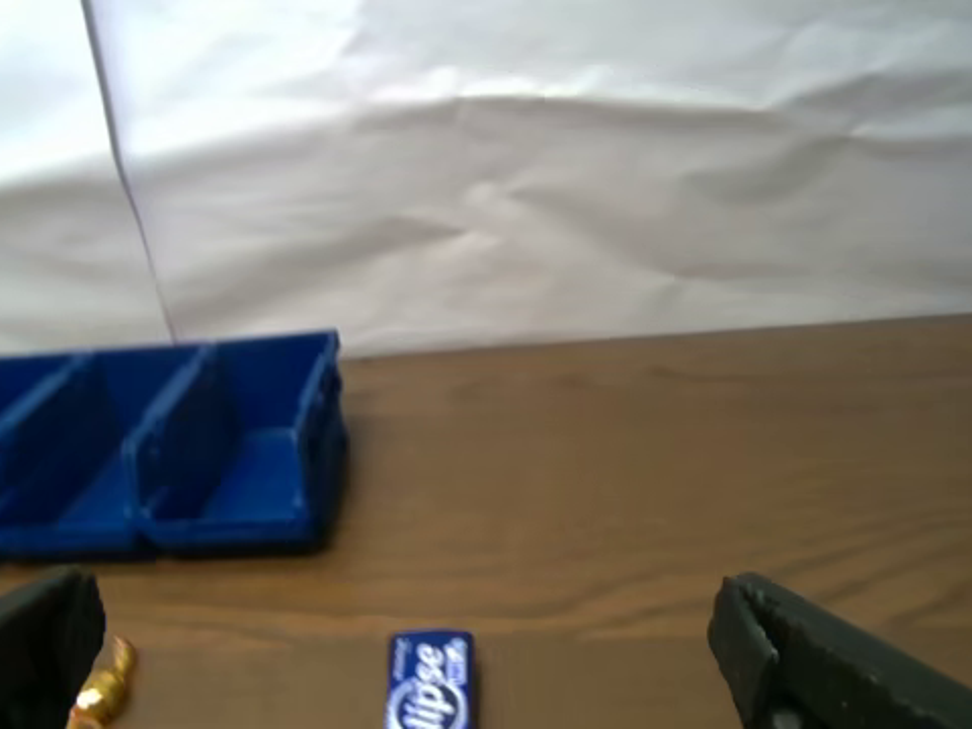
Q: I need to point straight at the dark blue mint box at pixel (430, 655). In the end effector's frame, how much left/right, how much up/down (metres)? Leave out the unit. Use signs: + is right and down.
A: (0.006, 0.174)
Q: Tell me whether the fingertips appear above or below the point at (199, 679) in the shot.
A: above
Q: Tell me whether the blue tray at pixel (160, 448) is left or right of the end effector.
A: left
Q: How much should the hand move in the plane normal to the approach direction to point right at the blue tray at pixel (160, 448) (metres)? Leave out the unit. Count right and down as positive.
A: (-0.154, 0.154)
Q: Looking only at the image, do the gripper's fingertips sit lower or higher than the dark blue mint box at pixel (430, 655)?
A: higher
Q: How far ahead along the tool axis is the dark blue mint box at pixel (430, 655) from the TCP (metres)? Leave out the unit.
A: 0.124
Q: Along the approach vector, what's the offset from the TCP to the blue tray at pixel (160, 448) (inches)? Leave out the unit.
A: 9.8
